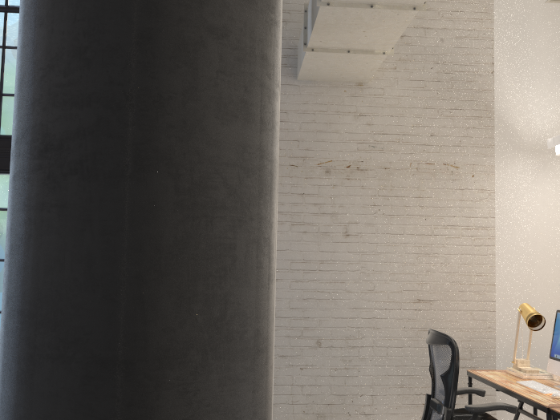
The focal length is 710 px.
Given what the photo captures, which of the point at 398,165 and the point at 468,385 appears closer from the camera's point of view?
the point at 468,385

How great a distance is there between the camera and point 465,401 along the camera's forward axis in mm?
5712

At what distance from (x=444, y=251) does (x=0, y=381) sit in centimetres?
487

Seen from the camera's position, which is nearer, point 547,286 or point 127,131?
point 127,131

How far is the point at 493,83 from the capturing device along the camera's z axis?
593 centimetres

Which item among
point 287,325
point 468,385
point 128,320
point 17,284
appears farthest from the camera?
point 287,325

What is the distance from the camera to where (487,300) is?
5786 mm

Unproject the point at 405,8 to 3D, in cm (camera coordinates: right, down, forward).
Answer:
(73, -118, 412)

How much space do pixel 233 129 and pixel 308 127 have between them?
4574 mm

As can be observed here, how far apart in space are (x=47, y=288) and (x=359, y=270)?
15.3 feet

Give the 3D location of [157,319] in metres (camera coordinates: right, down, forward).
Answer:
(-0.20, 0.18, 1.19)

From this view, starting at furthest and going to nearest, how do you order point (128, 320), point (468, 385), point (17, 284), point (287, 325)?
point (287, 325) > point (468, 385) > point (17, 284) > point (128, 320)

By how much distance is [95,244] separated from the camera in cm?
119

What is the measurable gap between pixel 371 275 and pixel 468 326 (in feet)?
2.92

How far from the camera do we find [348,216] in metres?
5.77

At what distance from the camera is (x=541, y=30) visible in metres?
5.99

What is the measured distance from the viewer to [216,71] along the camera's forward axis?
126 centimetres

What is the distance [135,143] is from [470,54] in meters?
5.23

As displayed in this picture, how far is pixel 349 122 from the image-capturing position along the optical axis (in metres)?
5.83

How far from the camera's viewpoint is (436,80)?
19.4ft

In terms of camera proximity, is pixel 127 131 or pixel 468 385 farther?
pixel 468 385

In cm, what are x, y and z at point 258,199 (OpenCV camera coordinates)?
(-4, -2, 133)

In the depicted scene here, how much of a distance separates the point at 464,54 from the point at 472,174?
102cm
